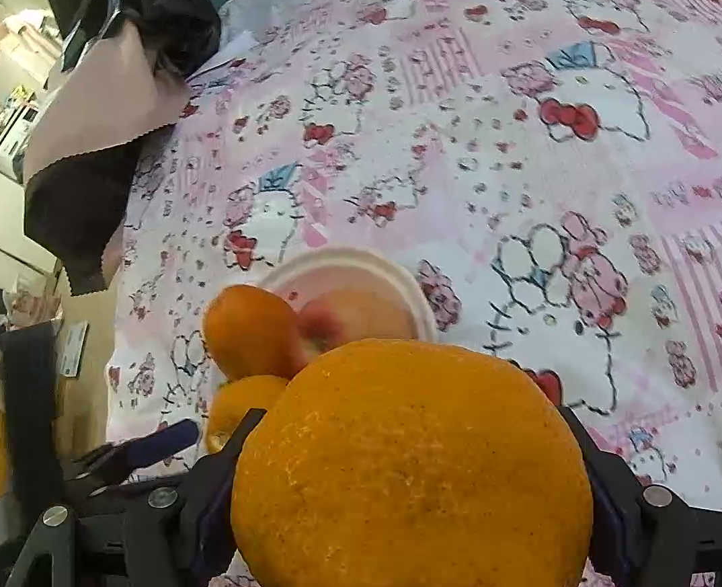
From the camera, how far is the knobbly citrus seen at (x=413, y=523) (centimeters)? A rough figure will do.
About 6 cm from the camera.
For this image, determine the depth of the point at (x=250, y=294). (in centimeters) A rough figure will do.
Close to 29 cm.
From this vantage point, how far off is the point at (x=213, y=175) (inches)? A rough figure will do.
Its depth is about 20 in.
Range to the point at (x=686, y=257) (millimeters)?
That's 198 mm.
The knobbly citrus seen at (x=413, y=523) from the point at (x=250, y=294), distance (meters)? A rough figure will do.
Close to 0.24 m.
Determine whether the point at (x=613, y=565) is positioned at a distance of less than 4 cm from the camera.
no
